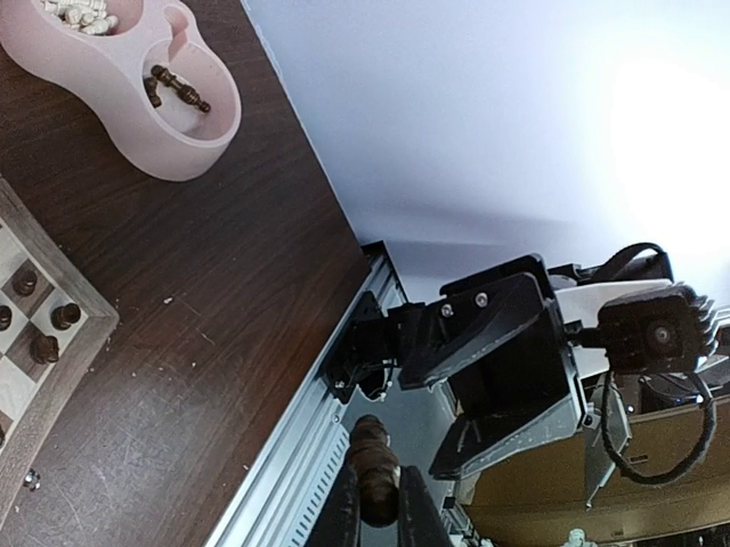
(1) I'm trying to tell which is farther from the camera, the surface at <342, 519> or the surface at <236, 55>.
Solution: surface at <236, 55>
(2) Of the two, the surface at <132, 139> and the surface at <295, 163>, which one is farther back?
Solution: surface at <295, 163>
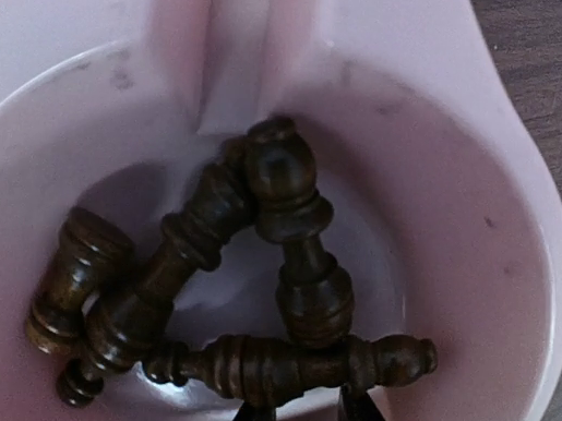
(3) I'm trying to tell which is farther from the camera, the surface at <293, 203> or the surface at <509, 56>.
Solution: surface at <509, 56>
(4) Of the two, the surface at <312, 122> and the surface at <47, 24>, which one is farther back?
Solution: surface at <312, 122>
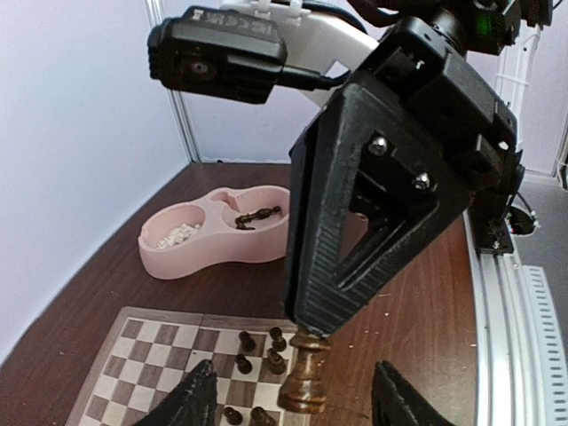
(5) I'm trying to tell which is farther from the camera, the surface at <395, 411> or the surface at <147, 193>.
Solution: surface at <147, 193>
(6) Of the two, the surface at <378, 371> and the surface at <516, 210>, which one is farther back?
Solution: surface at <516, 210>
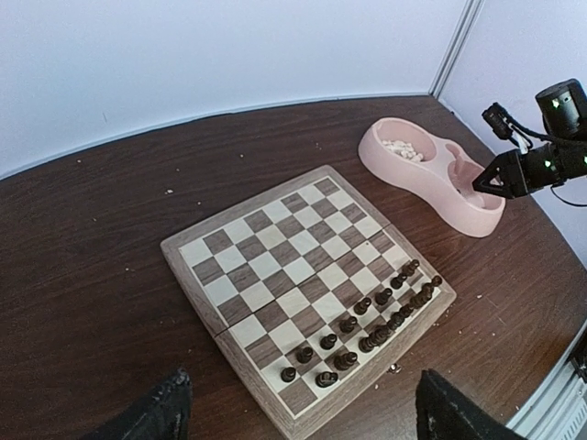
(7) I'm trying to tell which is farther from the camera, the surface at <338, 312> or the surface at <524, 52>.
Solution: surface at <524, 52>
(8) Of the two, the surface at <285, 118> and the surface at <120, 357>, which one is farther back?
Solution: surface at <285, 118>
